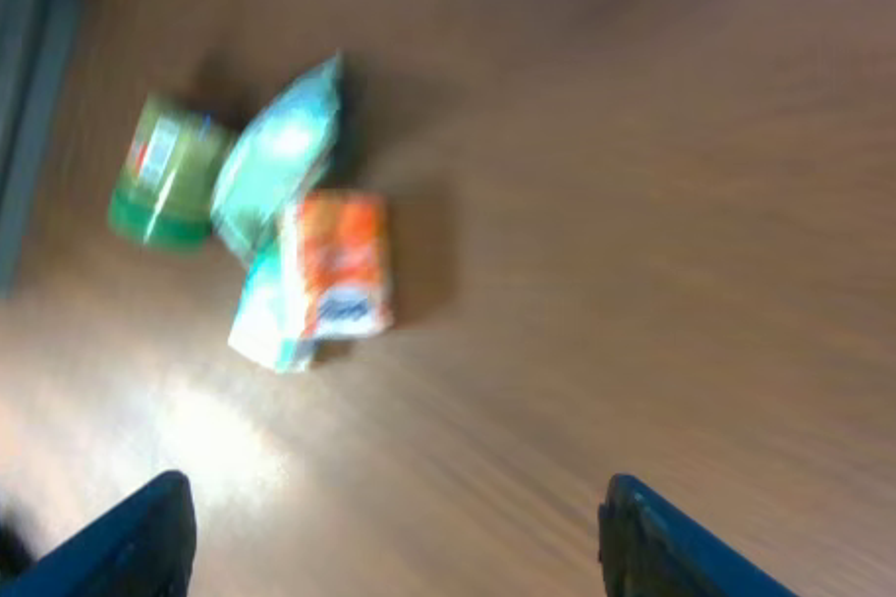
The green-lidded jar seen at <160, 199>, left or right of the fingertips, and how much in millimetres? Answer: Left by 154 millimeters.
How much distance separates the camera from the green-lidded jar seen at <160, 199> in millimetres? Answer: 414 millimeters.
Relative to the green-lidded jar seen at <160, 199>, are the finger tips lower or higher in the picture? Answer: Lower.
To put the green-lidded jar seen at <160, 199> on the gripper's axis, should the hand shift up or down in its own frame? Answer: Down.
